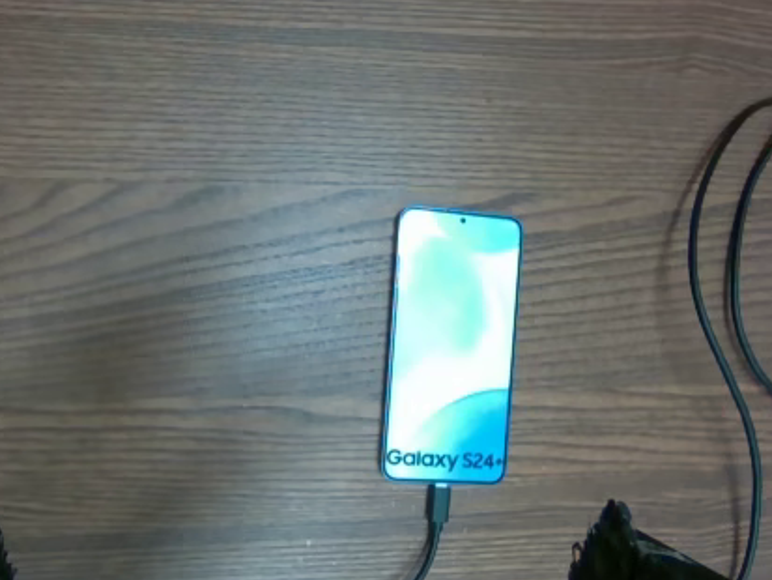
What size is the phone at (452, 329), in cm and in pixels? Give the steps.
Real span ~ 15.6 cm
Edge pixels: (442, 481), (461, 212)
Span in the image = sqrt((461 - 442)**2 + (481 - 212)**2) = 270 px
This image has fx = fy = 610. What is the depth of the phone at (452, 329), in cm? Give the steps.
Depth = focal length * real span / span in the image = 610 * 15.6 / 270 = 35.2 cm
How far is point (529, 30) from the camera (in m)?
0.367
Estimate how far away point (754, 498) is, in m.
0.380
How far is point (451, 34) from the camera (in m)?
0.360
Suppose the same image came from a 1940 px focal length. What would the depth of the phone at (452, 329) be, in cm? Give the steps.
Depth = focal length * real span / span in the image = 1940 * 15.6 / 270 = 112.1 cm
